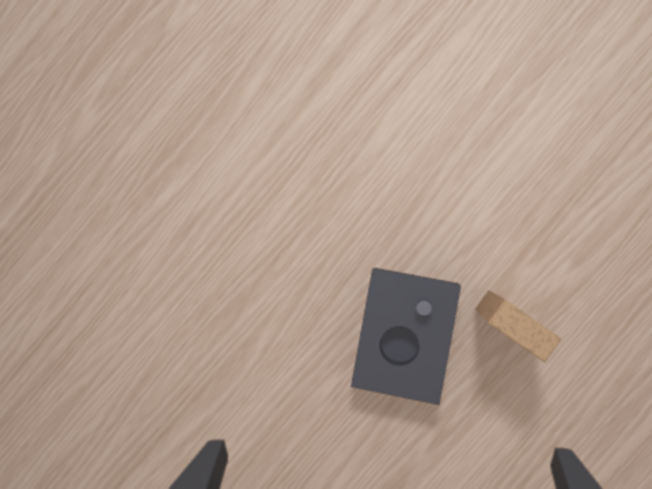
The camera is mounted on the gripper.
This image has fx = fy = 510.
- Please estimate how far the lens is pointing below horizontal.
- approx. 80°
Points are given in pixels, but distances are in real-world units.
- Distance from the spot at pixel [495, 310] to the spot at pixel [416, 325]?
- approx. 5.4 centimetres
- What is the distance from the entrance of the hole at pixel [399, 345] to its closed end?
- approx. 1.2 centimetres
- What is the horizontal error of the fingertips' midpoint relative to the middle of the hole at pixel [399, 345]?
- approx. 0.8 centimetres
